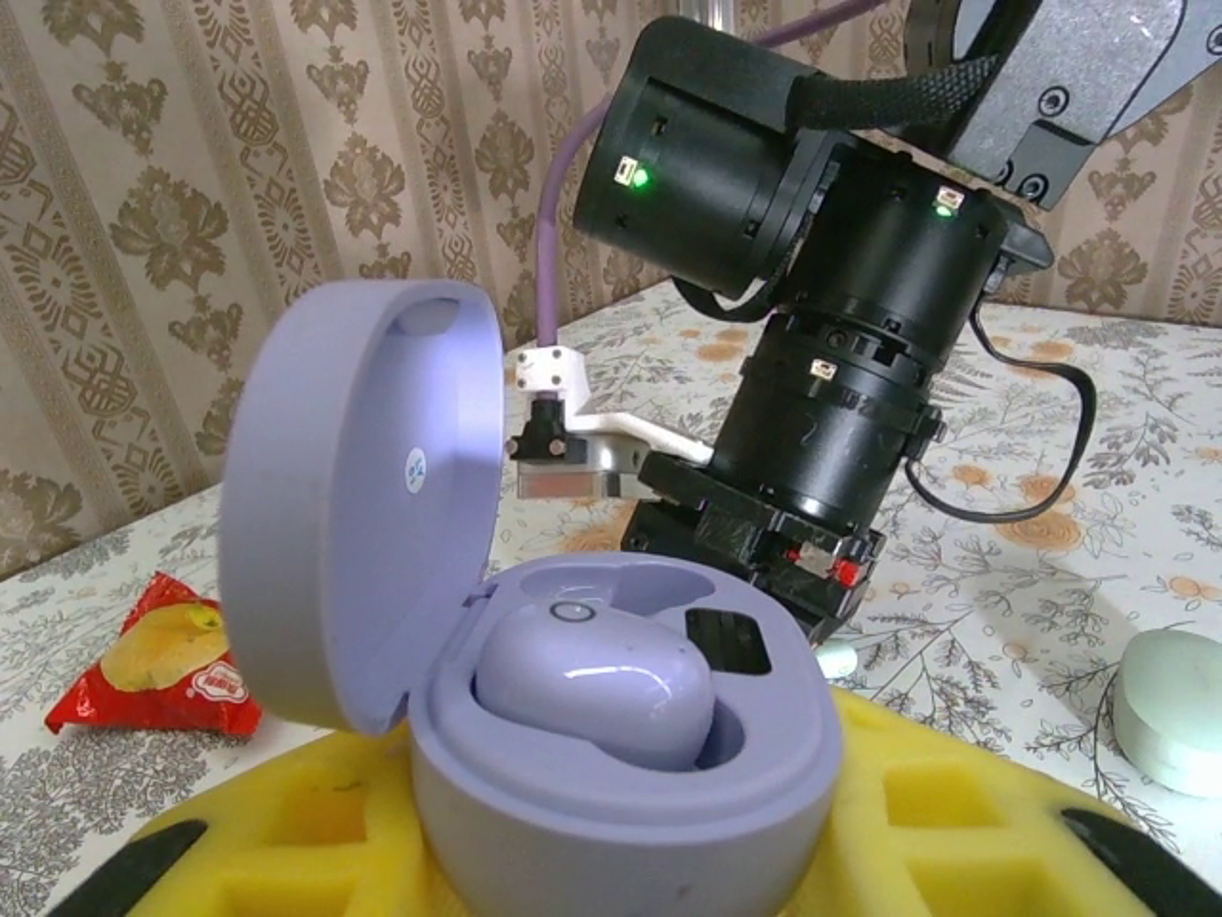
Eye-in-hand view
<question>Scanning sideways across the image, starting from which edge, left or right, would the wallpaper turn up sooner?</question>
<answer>Left</answer>
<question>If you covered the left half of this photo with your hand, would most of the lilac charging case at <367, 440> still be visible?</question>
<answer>No</answer>
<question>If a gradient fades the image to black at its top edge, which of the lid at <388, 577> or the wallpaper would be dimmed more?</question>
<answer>The wallpaper</answer>
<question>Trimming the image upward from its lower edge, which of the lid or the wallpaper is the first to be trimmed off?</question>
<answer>The lid</answer>
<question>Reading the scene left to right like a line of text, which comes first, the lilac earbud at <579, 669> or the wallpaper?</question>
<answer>The wallpaper</answer>
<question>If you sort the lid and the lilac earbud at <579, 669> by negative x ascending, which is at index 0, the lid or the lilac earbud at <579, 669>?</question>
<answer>The lilac earbud</answer>
